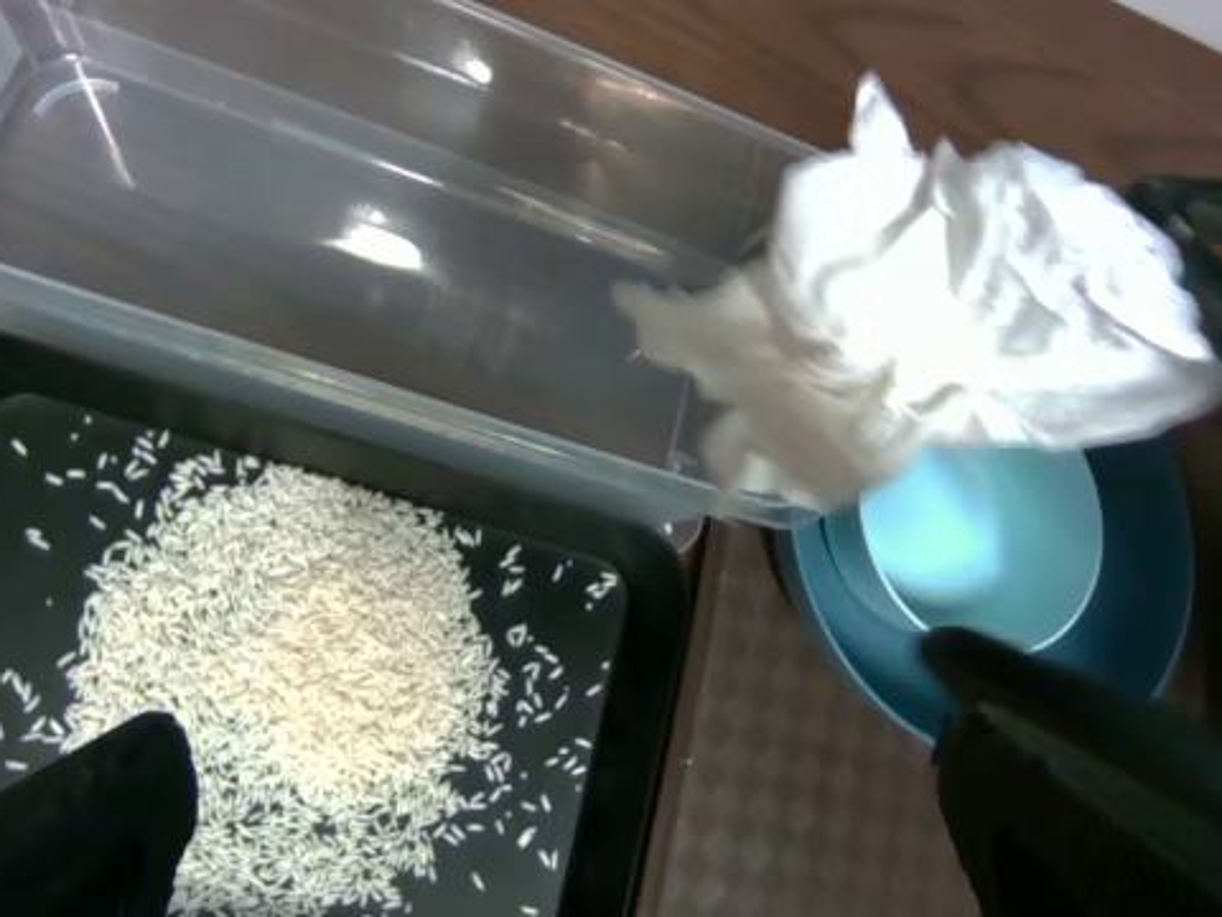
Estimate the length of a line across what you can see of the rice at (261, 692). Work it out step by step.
Actual size ≈ 14.9 cm
Opposite edges: (73, 665), (493, 727)
Size in pixels = √((493 − 73)² + (727 − 665)²) = 425 px
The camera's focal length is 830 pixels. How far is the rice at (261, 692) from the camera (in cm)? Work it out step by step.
Depth = focal length × actual size ÷ size in pixels = 830 × 14.9 ÷ 425 = 29.1 cm
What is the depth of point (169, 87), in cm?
32.6
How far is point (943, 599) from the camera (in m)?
0.376
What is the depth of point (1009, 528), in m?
0.382
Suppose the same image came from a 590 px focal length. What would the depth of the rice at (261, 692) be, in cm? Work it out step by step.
Depth = focal length × actual size ÷ size in pixels = 590 × 14.9 ÷ 425 = 20.7 cm
